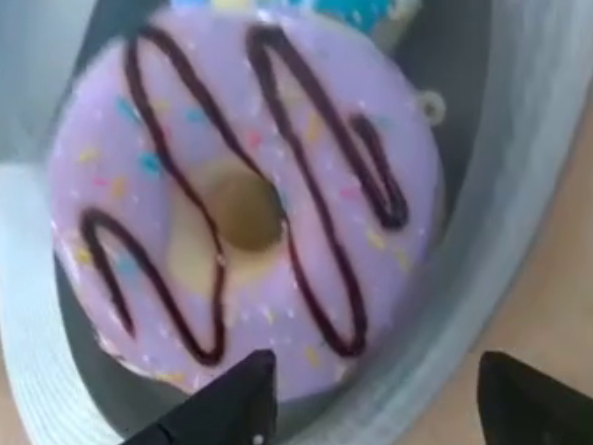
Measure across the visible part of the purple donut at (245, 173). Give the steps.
Actual size ≈ 7.5 cm
Edges: (51, 187), (441, 219)
Apparent size = sqrt((441 - 51)^2 + (219 - 187)^2) = 391 px
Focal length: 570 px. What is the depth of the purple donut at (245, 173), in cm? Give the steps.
Depth = focal length * actual size / apparent size = 570 * 7.5 / 391 = 10.9 cm
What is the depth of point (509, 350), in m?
0.122
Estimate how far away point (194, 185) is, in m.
0.110
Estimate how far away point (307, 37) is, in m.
0.099
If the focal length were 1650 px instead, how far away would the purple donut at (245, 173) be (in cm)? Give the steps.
Depth = focal length * actual size / apparent size = 1650 * 7.5 / 391 = 31.6 cm
